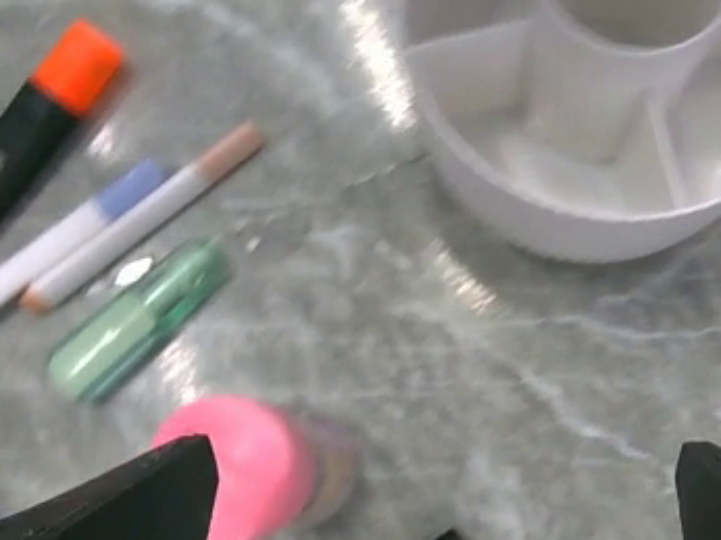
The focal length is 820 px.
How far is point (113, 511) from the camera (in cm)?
10.9
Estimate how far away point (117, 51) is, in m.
0.35
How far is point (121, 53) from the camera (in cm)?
35.6
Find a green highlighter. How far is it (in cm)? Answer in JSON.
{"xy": [136, 324], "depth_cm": 33.9}
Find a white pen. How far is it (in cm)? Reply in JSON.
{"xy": [242, 140], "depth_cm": 35.2}
